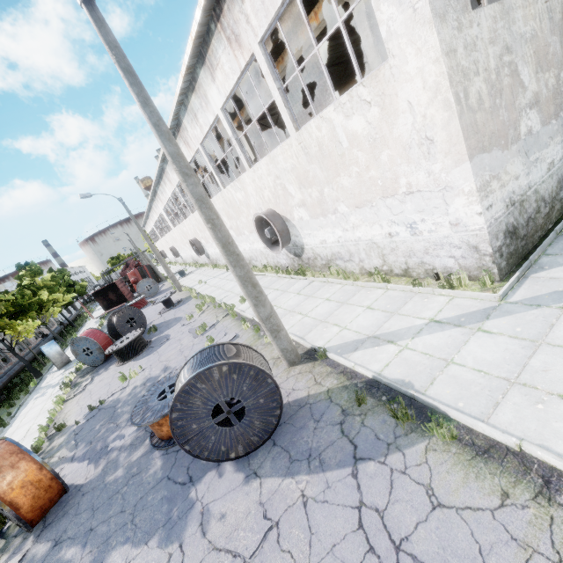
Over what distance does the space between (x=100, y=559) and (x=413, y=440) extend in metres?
5.89

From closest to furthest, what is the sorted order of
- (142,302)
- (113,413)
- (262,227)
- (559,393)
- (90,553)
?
1. (559,393)
2. (90,553)
3. (113,413)
4. (262,227)
5. (142,302)

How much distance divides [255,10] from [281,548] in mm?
11804

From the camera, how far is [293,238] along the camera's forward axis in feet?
42.9

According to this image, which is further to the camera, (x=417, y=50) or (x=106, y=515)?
(x=106, y=515)

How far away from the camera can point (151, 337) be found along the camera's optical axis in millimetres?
16422

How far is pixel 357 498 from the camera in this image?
398 centimetres

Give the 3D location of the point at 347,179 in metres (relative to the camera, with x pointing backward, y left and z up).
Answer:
(-8.48, -1.98, 3.09)

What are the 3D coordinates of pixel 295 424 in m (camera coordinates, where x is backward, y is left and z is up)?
(-5.69, -0.28, -2.89)

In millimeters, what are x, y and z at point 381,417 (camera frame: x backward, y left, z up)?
(-4926, -1747, -2378)

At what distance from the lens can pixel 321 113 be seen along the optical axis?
26.5ft

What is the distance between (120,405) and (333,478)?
29.7 feet

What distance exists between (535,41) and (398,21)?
3.96 m

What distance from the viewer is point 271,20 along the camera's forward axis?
7.55 metres

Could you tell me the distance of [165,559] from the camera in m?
4.50

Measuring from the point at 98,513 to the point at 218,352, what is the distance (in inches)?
179

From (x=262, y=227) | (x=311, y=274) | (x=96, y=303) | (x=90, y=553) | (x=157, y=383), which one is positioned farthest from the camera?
(x=96, y=303)

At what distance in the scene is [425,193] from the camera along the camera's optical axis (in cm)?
679

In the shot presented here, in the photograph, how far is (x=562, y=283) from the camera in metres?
5.67

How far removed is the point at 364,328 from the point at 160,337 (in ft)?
40.0

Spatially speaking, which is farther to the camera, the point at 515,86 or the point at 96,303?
the point at 96,303

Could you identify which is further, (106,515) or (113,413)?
(113,413)

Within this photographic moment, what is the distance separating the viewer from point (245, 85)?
16.7 metres
